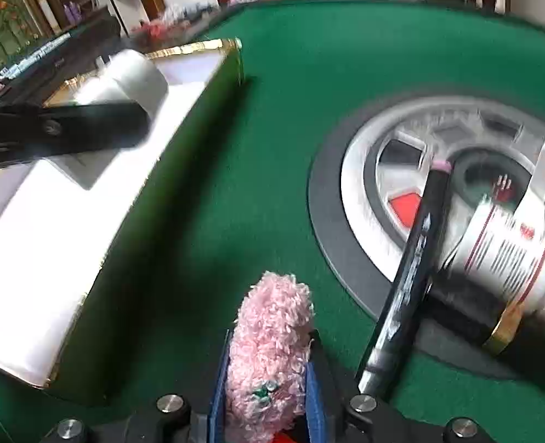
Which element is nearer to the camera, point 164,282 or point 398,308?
point 398,308

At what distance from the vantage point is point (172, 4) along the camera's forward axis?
7.608ft

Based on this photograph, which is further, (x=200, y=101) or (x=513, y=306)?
(x=200, y=101)

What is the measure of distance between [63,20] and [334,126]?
3.438 m

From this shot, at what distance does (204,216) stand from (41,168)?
0.232 m

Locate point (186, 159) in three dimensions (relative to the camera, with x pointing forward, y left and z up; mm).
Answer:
(221, 58, 42)

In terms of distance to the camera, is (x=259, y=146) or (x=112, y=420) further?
(x=259, y=146)

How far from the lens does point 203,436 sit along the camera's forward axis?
2.47 inches

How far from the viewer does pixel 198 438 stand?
0.204 ft

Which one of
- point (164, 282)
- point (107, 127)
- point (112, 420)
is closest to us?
point (107, 127)

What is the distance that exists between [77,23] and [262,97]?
10.870 feet

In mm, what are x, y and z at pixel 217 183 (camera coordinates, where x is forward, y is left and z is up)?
(224, 37, 26)

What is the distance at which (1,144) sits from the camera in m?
0.073

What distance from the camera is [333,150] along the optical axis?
219 millimetres

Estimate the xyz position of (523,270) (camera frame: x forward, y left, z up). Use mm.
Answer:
(107, -101, -17)

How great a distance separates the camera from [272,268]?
0.170 metres

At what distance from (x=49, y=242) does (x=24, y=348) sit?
0.288ft

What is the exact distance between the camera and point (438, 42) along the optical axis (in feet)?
1.031

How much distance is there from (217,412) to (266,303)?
39 mm

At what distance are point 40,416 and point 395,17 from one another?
560mm

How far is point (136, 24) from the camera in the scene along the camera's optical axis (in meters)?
2.507

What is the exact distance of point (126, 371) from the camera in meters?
0.148

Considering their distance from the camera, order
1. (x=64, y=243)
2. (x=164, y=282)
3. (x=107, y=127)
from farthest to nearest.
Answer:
(x=64, y=243) > (x=164, y=282) > (x=107, y=127)
